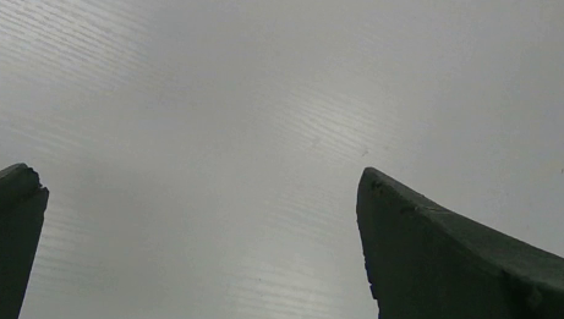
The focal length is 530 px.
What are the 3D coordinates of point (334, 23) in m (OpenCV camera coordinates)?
(0.035, -0.092, 0.358)

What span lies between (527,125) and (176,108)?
0.31m

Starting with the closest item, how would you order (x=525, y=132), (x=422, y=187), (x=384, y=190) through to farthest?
(x=384, y=190) → (x=422, y=187) → (x=525, y=132)

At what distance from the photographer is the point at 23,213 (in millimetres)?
129

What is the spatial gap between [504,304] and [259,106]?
0.27 meters

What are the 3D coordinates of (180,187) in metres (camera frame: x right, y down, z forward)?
(-0.062, 0.017, 0.320)

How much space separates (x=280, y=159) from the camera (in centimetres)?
35.3

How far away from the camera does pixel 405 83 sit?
39.6 centimetres

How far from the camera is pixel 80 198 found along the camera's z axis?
290mm

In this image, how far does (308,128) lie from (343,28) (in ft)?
0.24

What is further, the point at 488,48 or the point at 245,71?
the point at 488,48

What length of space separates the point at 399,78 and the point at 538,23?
15.3 centimetres

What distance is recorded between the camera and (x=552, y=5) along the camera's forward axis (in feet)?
1.52

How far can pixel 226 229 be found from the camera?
0.34 m

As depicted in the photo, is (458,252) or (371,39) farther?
(371,39)

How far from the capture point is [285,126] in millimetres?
351

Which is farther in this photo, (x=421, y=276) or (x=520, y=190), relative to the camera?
(x=520, y=190)

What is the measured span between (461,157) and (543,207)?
0.11 meters

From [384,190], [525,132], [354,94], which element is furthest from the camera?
[525,132]

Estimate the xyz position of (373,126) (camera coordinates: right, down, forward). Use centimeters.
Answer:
(6.4, -2.4, 38.7)

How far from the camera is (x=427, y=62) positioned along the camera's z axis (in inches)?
15.89

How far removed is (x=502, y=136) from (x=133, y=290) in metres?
0.31

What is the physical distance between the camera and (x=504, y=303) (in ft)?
0.25
